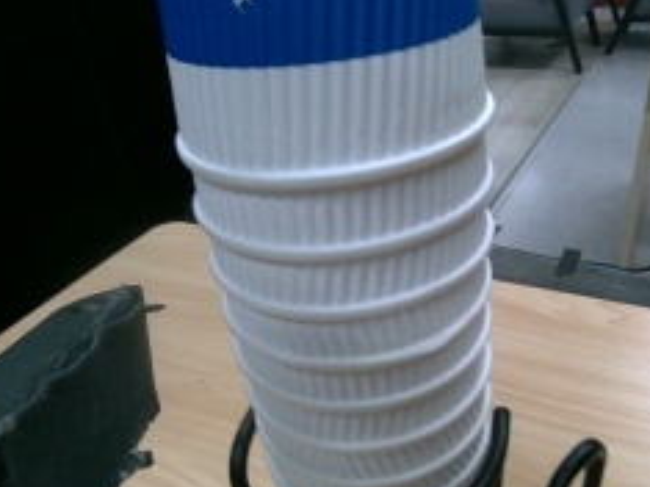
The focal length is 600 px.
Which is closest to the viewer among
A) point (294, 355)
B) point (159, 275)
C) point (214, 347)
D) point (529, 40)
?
point (294, 355)

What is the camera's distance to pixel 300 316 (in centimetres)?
14.1

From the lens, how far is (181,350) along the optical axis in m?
0.47

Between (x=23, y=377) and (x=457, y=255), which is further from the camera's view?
(x=457, y=255)

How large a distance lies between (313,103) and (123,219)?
138.9 centimetres

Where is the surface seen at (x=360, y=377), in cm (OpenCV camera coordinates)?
(0.9, 3.4, 14.8)

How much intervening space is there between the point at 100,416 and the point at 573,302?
16.89 inches

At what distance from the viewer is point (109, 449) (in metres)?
0.08

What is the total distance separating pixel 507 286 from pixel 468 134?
36.9cm

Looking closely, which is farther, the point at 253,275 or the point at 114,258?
the point at 114,258

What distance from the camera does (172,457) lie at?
0.37 metres

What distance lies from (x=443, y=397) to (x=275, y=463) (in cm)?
6.3

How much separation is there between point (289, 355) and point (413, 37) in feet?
0.26

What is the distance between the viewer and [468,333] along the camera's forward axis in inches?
6.23

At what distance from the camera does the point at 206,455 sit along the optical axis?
371 millimetres

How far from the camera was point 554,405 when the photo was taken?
36.4 centimetres

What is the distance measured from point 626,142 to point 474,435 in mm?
2365

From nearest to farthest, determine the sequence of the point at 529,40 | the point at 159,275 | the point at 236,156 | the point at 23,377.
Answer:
1. the point at 23,377
2. the point at 236,156
3. the point at 159,275
4. the point at 529,40

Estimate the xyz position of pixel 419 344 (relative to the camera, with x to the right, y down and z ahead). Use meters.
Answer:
(0.023, 0.025, 0.147)

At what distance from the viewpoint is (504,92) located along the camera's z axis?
286.6 cm

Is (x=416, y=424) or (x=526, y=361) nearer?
(x=416, y=424)

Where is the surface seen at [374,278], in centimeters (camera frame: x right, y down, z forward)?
(1.1, 0.8, 13.5)

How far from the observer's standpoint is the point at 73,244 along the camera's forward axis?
4.382 ft
